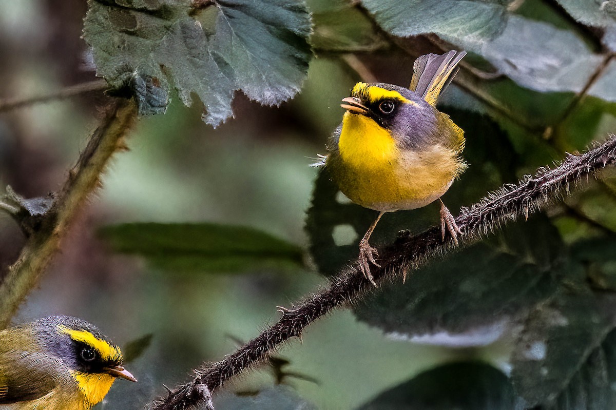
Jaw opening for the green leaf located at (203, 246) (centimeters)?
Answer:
1.8 cm
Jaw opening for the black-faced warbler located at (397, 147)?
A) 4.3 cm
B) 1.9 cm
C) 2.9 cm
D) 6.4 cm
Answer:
A
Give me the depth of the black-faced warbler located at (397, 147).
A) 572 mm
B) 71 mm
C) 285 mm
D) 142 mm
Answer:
C
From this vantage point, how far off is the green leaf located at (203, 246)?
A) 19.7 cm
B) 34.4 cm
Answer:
B
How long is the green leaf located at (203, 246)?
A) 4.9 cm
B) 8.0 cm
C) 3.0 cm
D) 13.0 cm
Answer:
B
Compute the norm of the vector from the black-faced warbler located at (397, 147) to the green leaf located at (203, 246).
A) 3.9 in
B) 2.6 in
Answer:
A
